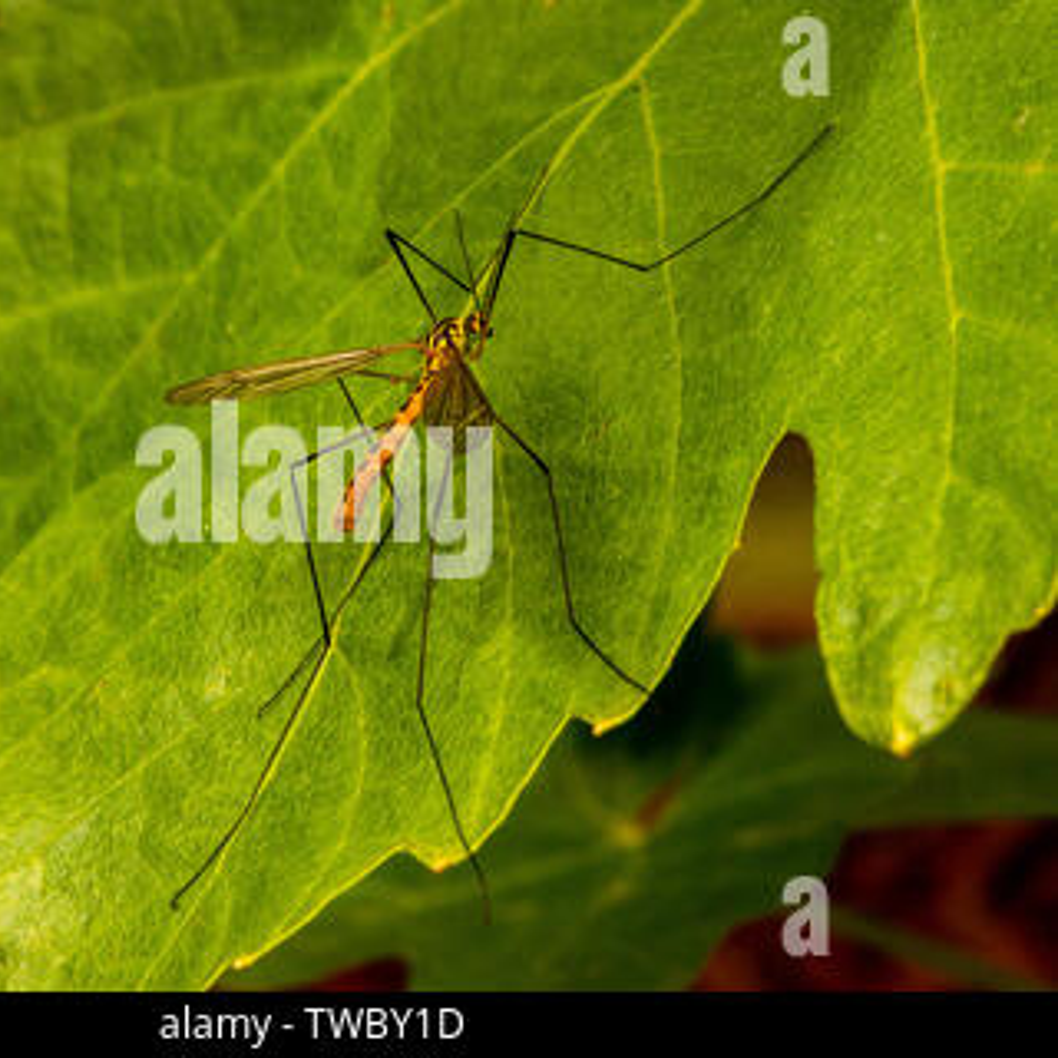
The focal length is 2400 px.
What depth would a depth sensor at the camera report for pixel column 633, row 110? Give it in m.
Answer:
0.136 m
From the viewpoint of this shot, is the crane fly under 0.1 m away? (Y/N)
Answer:
N
depth from camera for pixel column 365, row 676
Give it in m.
Answer:
0.130 m
Find the distance between pixel column 626, row 583 and the camera. Give it in m.
Answer:
0.128 m
Checking: how far is pixel column 94, row 226 from my camera right now? Give it in m.
Answer:
0.149 m
